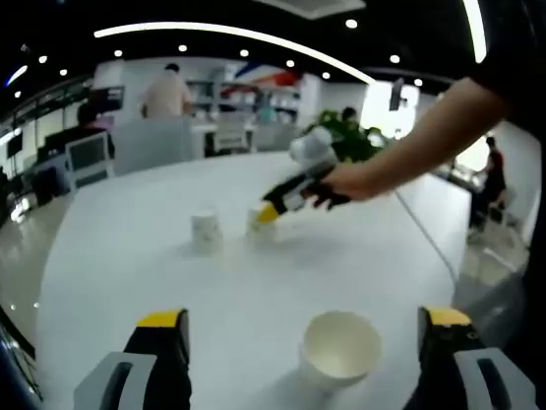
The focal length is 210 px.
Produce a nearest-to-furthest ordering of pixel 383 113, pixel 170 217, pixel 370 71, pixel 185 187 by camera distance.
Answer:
pixel 170 217 < pixel 185 187 < pixel 370 71 < pixel 383 113

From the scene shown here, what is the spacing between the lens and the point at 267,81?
5140mm

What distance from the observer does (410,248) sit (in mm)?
453

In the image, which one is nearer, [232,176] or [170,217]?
[170,217]

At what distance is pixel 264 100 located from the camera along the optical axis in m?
3.663

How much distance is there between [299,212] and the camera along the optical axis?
59.6cm

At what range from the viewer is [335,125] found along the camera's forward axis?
0.737 meters

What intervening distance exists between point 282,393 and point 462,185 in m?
3.112

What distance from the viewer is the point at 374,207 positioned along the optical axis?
26.86 inches

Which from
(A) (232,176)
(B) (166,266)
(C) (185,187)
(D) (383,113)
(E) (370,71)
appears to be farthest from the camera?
(D) (383,113)

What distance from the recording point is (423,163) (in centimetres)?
25.6

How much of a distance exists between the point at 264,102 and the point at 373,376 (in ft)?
13.594

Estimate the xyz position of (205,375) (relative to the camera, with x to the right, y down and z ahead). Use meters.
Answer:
(-0.092, 0.204, 0.184)

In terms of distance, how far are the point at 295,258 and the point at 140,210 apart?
48.1cm

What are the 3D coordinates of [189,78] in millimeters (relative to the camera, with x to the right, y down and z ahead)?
(-2091, -3045, 4097)

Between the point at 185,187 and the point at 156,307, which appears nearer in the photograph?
the point at 156,307

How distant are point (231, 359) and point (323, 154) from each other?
34.5 centimetres

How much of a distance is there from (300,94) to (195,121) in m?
3.276

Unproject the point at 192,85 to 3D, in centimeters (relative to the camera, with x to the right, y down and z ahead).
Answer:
(-200.8, -287.5, 418.8)

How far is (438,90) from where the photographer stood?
3474mm

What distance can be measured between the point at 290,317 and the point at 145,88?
5268 millimetres

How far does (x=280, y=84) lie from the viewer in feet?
17.585
